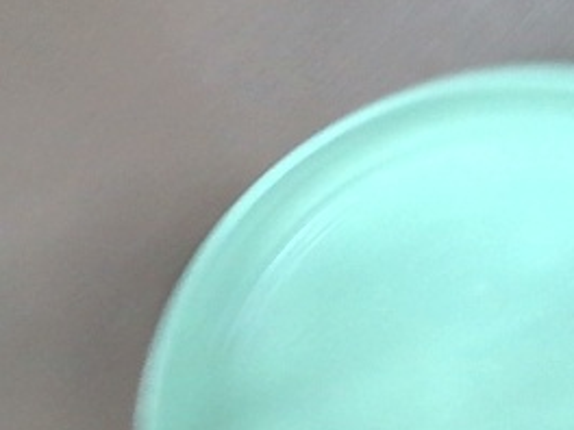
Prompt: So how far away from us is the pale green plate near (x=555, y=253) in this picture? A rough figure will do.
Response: Approx. 9 inches

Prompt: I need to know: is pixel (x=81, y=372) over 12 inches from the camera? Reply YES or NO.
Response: NO

